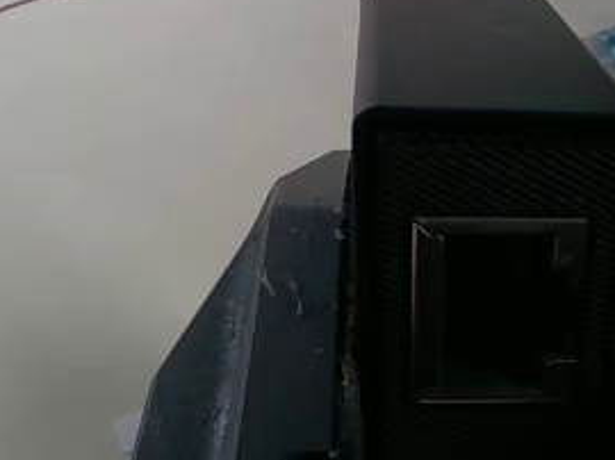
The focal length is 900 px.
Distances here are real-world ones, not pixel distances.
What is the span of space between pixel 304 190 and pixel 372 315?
0.018 metres

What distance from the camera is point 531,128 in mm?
61

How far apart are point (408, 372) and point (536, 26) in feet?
0.112

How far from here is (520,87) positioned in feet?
0.213

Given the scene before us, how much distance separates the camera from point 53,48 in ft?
0.662

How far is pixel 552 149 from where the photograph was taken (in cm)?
6.2

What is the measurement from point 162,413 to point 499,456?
25mm

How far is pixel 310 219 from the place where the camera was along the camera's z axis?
7.7cm

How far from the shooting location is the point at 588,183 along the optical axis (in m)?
0.062

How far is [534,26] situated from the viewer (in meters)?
0.080

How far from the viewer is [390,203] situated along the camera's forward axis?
6.4 centimetres

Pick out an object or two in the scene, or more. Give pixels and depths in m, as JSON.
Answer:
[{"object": "small black box", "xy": [495, 178], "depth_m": 0.063}]

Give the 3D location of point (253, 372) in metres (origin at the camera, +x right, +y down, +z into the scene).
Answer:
(-0.004, 0.009, 0.063)

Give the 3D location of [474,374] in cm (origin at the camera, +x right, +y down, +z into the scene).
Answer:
(1.2, 1.1, 6.7)
